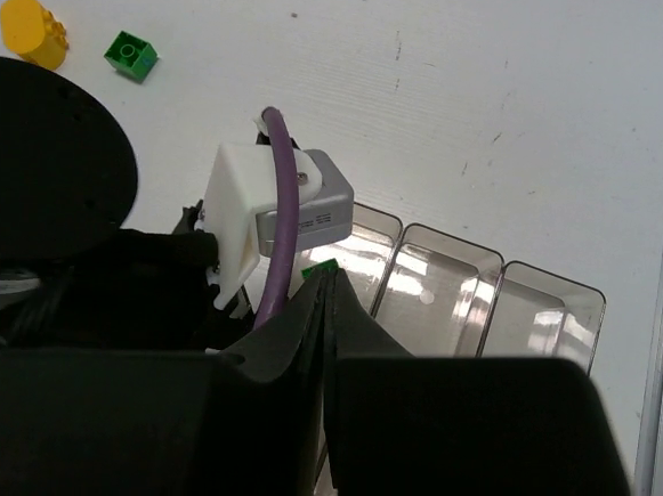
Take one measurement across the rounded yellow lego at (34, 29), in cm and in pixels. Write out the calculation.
True span ≈ 4.9 cm
Opposite edges: (15, 51), (50, 13)
Span in the image = √((50 - 15)² + (51 - 13)²) = 52 px
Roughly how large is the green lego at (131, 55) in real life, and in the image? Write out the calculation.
True span ≈ 3.7 cm
Opposite edges: (121, 72), (142, 40)
Span in the image = √((142 - 121)² + (72 - 40)²) = 38 px
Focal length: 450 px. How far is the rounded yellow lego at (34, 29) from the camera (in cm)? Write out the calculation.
Depth = focal length × true span / span in the image = 450 × 4.9 / 52 = 42.4 cm
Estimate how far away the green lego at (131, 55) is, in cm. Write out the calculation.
Depth = focal length × true span / span in the image = 450 × 3.7 / 38 = 43.8 cm
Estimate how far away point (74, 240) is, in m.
0.113
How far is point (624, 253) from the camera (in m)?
0.392
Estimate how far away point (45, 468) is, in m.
0.029
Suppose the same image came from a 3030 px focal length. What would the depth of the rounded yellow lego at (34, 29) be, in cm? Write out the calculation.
Depth = focal length × true span / span in the image = 3030 × 4.9 / 52 = 285.5 cm
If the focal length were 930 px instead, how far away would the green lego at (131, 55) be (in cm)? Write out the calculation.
Depth = focal length × true span / span in the image = 930 × 3.7 / 38 = 90.6 cm
